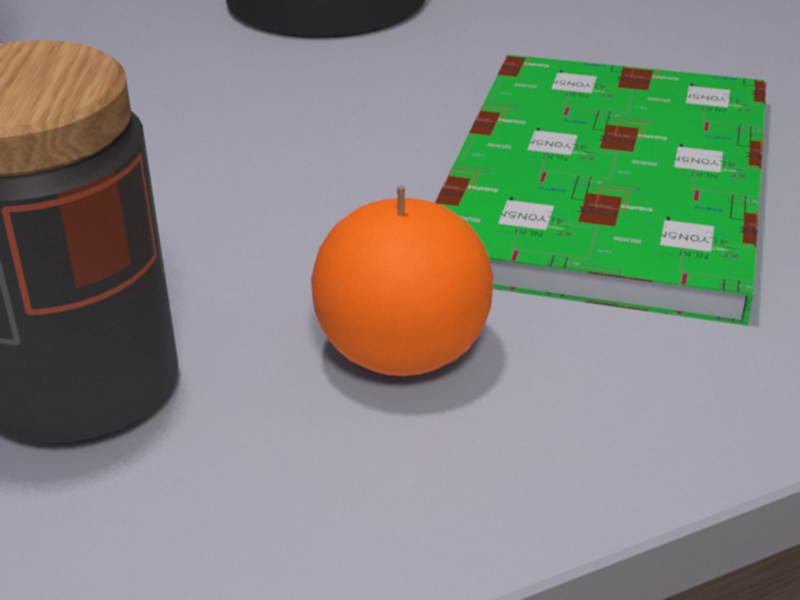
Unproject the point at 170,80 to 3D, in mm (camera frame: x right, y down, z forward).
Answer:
(-118, -113, 618)

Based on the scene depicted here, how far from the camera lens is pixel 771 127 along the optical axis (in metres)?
0.568

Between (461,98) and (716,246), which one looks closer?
(716,246)

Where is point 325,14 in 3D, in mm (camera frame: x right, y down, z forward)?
(-40, -154, 648)

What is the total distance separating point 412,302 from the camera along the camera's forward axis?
38.3cm

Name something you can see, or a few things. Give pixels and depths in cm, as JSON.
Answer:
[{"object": "book", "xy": [616, 185], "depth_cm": 49.6}]

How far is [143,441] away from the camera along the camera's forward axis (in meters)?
0.393

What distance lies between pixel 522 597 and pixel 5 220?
7.07 inches

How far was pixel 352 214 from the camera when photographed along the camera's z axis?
405 mm

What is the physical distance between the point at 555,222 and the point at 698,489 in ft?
0.455

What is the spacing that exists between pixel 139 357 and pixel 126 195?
0.057m

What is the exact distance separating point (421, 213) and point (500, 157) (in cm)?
12.9

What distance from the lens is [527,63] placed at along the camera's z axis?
59.6 centimetres

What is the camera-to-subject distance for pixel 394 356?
0.393 m

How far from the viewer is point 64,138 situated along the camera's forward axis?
13.04 inches

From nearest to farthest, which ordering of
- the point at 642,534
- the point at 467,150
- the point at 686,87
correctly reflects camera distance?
1. the point at 642,534
2. the point at 467,150
3. the point at 686,87

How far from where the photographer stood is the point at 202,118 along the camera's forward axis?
1.911 ft

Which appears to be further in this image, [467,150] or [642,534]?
[467,150]
